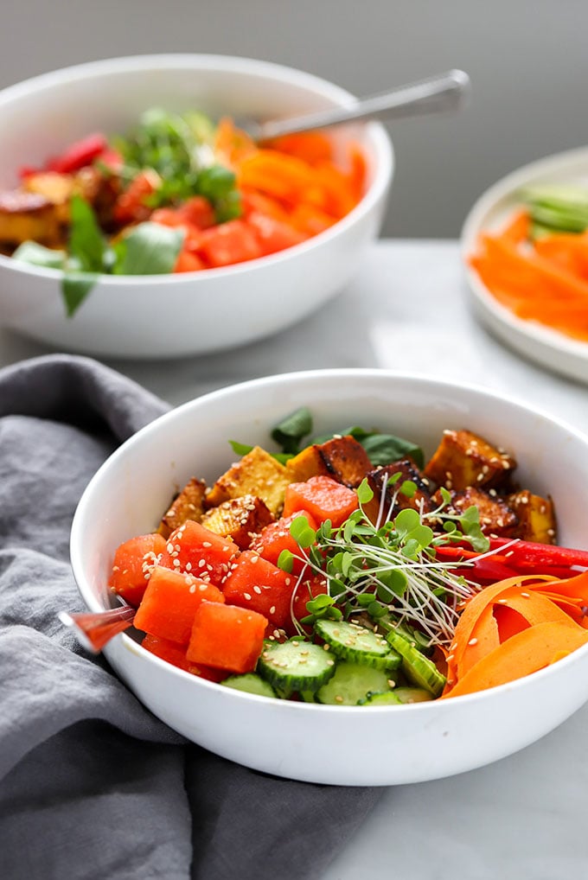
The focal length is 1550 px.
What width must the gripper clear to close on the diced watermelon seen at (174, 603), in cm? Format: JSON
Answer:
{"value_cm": 2.8}
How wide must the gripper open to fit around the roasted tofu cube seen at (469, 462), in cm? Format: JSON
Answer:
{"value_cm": 2.2}
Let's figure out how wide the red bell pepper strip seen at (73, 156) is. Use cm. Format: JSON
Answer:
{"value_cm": 1.4}
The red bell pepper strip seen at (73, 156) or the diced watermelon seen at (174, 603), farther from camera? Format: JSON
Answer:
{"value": "red bell pepper strip"}
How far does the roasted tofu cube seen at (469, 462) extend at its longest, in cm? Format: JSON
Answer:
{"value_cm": 3.3}
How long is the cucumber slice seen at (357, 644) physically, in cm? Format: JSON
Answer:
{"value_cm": 3.1}
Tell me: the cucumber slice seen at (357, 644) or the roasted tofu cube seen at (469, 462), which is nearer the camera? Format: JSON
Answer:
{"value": "cucumber slice"}
